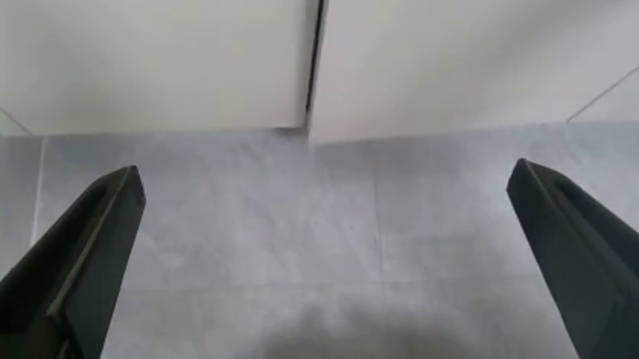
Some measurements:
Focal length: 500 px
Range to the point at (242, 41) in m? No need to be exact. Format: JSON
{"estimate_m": 0.44}

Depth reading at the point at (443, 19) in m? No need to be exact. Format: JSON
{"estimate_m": 0.43}

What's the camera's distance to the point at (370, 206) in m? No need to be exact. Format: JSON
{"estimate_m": 0.76}

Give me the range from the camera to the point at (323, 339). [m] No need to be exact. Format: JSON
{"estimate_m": 0.72}

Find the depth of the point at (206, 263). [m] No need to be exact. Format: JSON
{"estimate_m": 0.72}

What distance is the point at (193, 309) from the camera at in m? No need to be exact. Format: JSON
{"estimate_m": 0.71}

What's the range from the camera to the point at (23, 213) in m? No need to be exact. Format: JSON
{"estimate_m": 0.70}

